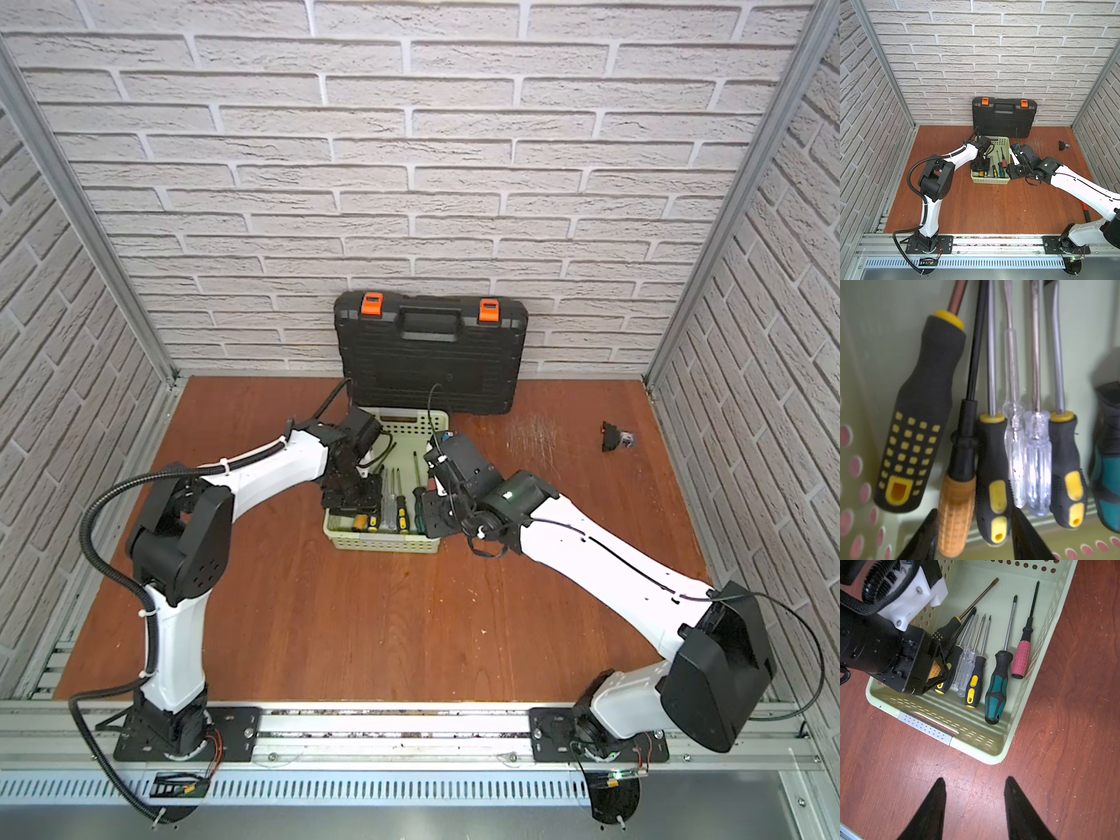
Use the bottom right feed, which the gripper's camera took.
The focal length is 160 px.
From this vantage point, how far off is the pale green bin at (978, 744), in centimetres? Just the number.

19.5

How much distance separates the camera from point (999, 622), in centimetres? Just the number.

27.6

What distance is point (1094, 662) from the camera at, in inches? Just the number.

9.5

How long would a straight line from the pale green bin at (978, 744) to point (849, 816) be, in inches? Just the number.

12.2

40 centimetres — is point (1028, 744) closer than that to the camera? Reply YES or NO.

YES

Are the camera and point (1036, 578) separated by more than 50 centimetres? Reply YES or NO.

NO

